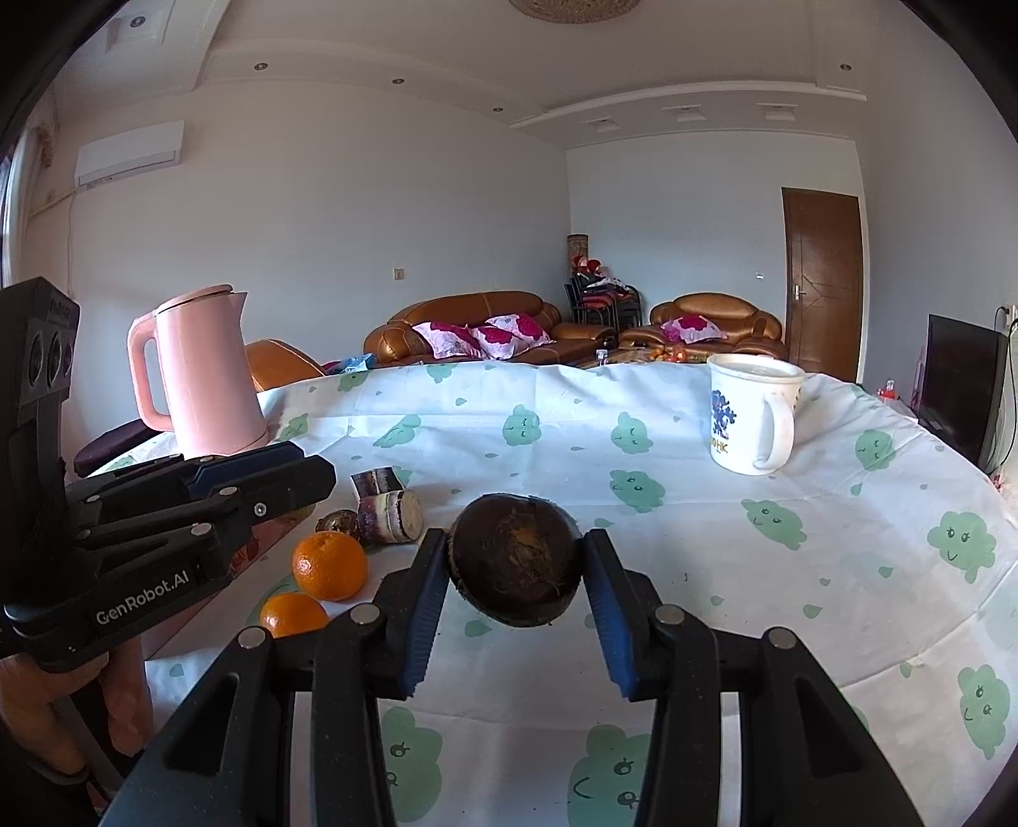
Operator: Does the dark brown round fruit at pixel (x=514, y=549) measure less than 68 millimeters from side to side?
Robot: Yes
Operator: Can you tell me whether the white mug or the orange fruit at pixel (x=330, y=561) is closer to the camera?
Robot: orange fruit
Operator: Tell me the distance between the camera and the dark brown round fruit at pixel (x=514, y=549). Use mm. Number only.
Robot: 107
